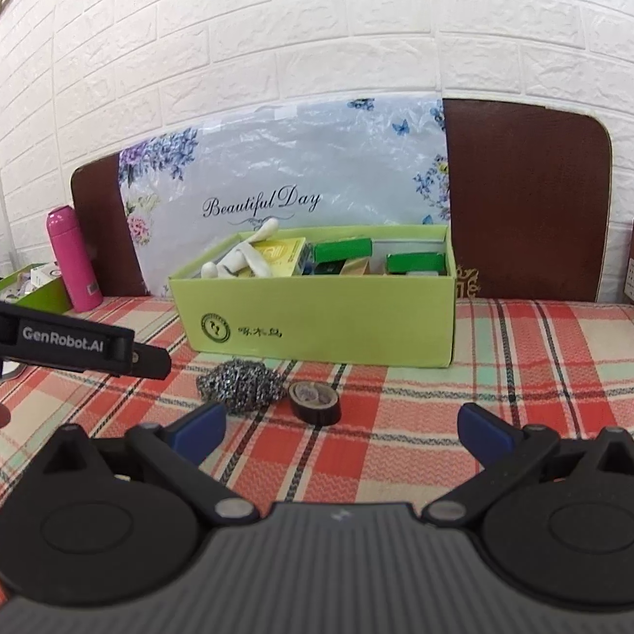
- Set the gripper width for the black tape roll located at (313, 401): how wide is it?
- ~3.8 centimetres
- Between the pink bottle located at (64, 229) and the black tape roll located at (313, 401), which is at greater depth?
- the pink bottle
